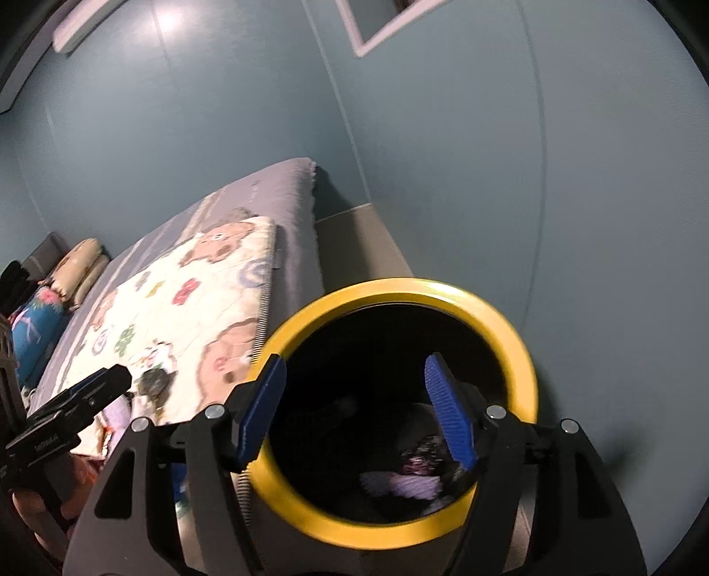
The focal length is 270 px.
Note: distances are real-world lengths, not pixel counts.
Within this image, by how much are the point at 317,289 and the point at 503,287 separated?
412 millimetres

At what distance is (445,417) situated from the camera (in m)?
0.092

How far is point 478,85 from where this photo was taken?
0.223 meters

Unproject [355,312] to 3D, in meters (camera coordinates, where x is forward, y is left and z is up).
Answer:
(0.315, 0.000, -0.028)

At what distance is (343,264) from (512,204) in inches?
42.39

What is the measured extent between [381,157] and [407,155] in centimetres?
32.2

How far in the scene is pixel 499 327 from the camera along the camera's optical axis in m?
0.223

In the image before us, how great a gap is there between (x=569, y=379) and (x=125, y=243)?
243.9 cm

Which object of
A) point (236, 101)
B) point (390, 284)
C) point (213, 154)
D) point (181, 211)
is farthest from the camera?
point (181, 211)

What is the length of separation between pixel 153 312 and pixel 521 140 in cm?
72.8

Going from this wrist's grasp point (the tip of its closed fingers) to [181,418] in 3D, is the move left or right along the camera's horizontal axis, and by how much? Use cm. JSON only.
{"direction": "left", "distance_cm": 22.8}

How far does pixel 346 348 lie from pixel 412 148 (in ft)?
1.514

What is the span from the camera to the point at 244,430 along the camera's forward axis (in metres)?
0.073

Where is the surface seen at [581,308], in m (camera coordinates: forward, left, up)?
(0.198, -0.221, -0.020)

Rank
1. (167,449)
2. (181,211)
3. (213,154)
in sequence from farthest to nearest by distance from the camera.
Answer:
(181,211)
(213,154)
(167,449)

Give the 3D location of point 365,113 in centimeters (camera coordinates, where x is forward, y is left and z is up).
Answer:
(83.8, -3.7, 63.0)

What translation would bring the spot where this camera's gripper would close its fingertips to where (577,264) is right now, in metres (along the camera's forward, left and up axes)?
(0.062, -0.206, 0.058)

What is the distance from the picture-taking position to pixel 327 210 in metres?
1.729

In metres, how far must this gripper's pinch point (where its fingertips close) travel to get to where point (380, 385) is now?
0.274

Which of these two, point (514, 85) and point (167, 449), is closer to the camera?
point (167, 449)

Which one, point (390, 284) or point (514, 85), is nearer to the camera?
point (514, 85)

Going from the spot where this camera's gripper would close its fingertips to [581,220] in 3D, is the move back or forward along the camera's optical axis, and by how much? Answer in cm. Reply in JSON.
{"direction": "forward", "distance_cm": 3.9}

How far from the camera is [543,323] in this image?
276 mm

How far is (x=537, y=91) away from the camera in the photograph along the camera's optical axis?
0.147m

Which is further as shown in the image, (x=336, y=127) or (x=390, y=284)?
(x=336, y=127)

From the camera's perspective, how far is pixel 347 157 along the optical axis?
1.531 meters

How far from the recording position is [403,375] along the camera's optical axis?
36.3 centimetres
